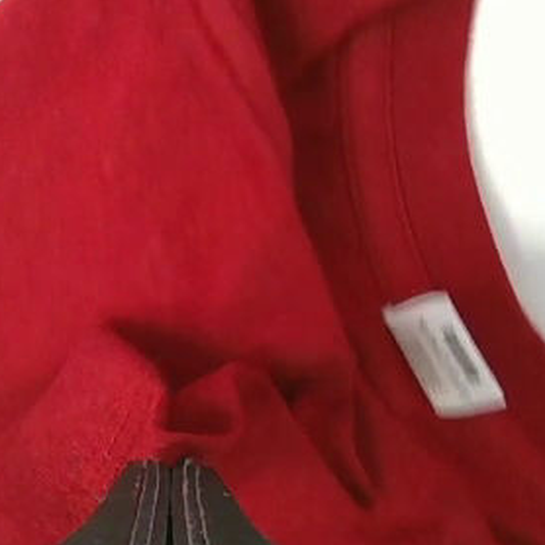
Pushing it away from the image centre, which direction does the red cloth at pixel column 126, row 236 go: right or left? left
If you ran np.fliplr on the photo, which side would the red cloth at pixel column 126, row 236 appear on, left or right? right
